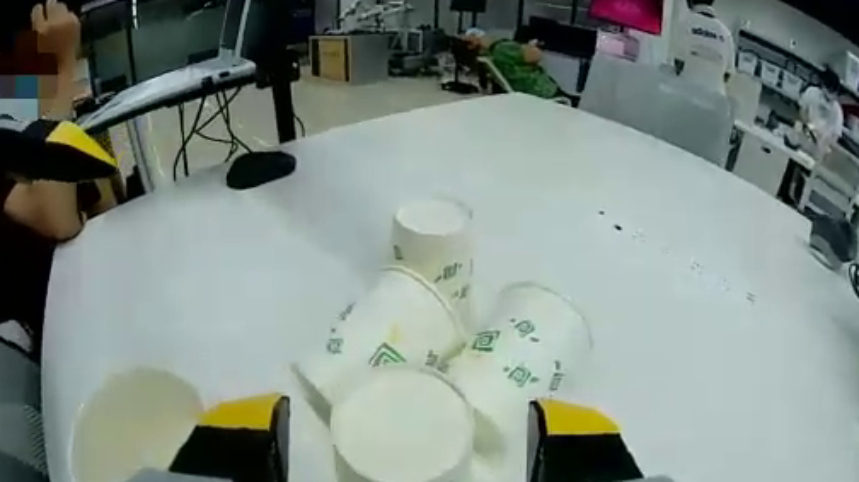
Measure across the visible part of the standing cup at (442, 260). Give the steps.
Actual size ≈ 5.1 cm
Endpoints: (396, 260), (472, 260)
Size in the image = 472 - 396 = 76 px
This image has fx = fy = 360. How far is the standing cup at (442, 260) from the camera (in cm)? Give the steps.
Depth = focal length · actual size / size in the image = 360 · 5.1 / 76 = 24.2 cm
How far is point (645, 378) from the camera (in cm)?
21.5
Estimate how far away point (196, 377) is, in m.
0.21
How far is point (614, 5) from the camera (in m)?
1.94
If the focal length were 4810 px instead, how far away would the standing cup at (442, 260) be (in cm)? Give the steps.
Depth = focal length · actual size / size in the image = 4810 · 5.1 / 76 = 322.8 cm
